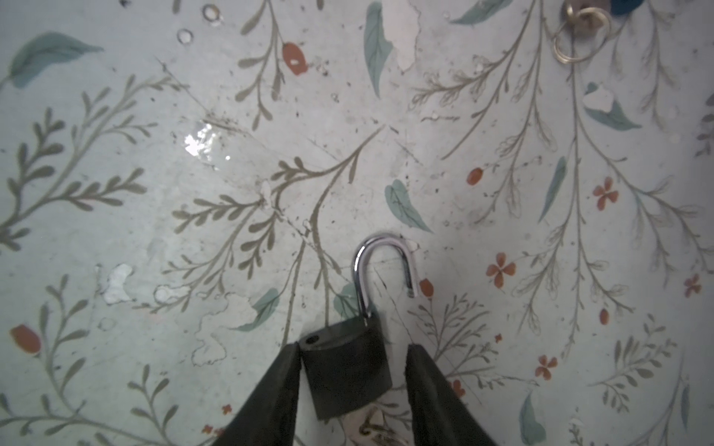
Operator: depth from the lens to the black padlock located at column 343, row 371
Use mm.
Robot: Roughly 87 millimeters.
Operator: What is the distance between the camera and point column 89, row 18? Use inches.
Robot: Maybe 3.2 inches.
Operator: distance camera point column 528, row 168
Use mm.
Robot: Its depth is about 111 millimeters.
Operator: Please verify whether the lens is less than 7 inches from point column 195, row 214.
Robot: yes
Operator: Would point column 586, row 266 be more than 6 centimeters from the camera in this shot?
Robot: yes
